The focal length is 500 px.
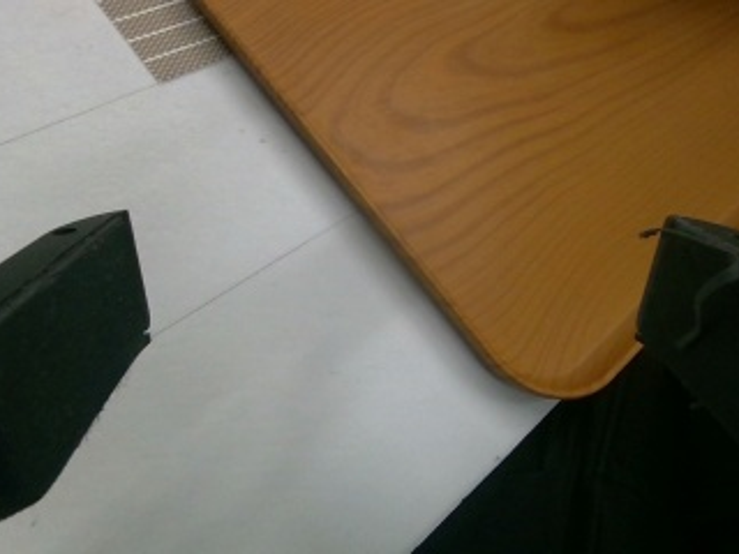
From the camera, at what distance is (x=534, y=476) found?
0.602 ft

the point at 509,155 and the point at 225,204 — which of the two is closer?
the point at 225,204

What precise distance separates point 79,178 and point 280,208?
0.073 metres

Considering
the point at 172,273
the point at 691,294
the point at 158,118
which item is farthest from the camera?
the point at 158,118

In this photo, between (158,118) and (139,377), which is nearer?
(139,377)

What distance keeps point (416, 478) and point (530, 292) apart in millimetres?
86

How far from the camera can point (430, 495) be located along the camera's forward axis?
0.545ft

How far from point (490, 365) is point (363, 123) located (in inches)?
4.47

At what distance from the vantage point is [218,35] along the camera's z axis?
8.70 inches

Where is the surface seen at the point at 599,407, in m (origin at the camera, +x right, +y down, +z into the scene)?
(0.091, 0.052, 0.201)

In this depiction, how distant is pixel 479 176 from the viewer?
0.719 ft

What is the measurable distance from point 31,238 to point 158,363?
62 millimetres

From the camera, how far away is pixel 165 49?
0.210 metres

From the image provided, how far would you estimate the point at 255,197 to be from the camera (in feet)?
0.635

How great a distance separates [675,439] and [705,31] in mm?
250

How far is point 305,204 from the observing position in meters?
0.198

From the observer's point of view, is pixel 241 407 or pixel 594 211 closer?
pixel 241 407

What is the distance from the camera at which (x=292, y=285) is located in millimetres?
183

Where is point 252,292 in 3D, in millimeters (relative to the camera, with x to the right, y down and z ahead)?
(-42, 5, 178)

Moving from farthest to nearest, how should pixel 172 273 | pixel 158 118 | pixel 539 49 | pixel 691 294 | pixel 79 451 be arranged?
pixel 539 49 → pixel 158 118 → pixel 172 273 → pixel 79 451 → pixel 691 294

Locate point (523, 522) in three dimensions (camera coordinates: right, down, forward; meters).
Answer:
(0.054, 0.087, 0.177)

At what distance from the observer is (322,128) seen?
209mm

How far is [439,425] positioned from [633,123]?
0.190 m
